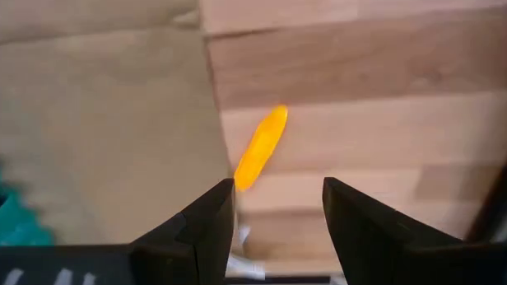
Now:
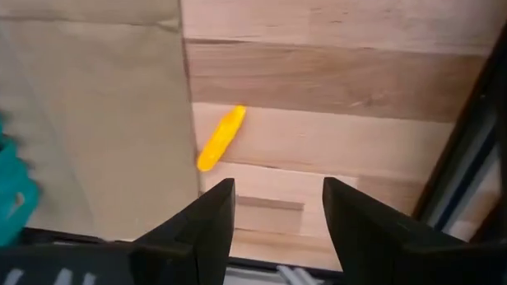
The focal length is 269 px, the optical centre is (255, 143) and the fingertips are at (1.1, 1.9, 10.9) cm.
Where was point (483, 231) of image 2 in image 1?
out of view
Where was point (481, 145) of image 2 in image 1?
out of view
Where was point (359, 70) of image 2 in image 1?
[423, 40]
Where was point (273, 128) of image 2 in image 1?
[321, 127]
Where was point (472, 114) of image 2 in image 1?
out of view
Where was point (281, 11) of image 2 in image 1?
out of view
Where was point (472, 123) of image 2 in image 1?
out of view
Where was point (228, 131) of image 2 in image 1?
[268, 139]
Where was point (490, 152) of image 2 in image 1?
out of view
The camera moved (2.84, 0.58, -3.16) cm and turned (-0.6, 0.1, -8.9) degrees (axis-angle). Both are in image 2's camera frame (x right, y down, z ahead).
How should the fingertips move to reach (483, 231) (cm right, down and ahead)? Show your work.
Match in image 1: out of view, so can't triangulate
Depth by eye ≈ 20.6 cm
Right of the camera ≈ 17.7 cm
Down from the camera ≈ 6.8 cm
From the fingertips = (right, down, depth) - fingertips = (17.7, 6.8, 20.6) - (1.1, 1.9, 10.9) = (16.6, 4.9, 9.7) cm
Would closing now pinch that exact spot? no
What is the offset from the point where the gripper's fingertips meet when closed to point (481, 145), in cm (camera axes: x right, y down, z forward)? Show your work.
Match in image 1: out of view, so can't triangulate
Depth by eye ≈ 16.5 cm
Right of the camera ≈ 14.1 cm
Down from the camera ≈ 0.1 cm
From the fingertips = (right, down, depth) - fingertips = (14.1, 0.1, 16.5) - (1.1, 1.9, 10.9) = (13.0, -1.8, 5.6) cm
Would closing now pinch that exact spot? no
